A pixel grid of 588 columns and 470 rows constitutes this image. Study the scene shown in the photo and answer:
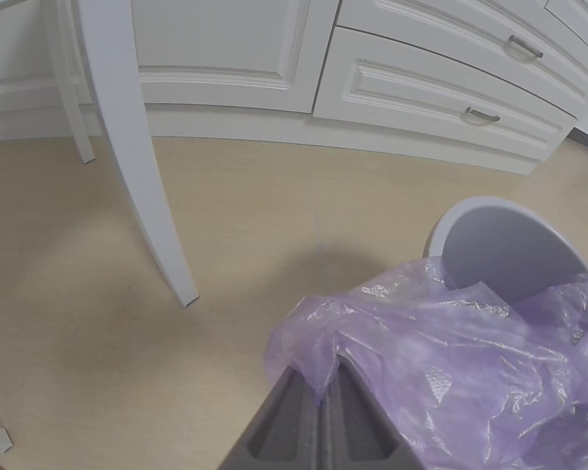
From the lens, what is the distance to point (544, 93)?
44.4 cm

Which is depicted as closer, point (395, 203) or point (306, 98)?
point (306, 98)

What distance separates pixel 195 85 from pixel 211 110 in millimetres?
63

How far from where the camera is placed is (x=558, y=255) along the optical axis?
19.4 cm

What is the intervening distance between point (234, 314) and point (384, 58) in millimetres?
488

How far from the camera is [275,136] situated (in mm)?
557

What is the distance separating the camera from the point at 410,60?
0.414 meters

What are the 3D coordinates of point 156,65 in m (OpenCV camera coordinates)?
(-0.245, -0.288, 0.394)

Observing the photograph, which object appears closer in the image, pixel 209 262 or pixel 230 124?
pixel 209 262

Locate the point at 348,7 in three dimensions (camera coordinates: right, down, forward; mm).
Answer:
(79, -358, 337)

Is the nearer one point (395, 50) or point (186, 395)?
point (186, 395)

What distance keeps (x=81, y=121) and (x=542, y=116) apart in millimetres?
1060

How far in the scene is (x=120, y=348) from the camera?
0.979ft

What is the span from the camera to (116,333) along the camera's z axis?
1.008ft

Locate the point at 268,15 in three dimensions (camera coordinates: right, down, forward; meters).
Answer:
(-0.047, -0.340, 0.346)

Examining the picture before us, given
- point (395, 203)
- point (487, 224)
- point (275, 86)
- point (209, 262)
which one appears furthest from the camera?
point (395, 203)

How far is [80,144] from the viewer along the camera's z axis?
42.5 cm

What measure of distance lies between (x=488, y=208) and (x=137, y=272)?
0.428 meters

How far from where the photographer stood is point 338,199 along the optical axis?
0.504m

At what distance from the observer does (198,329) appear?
0.332m

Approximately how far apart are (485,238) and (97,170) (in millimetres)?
623

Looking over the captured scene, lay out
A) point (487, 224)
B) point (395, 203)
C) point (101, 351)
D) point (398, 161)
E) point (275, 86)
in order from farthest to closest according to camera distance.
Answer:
point (398, 161), point (395, 203), point (275, 86), point (101, 351), point (487, 224)

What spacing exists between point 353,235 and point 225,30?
40.2cm
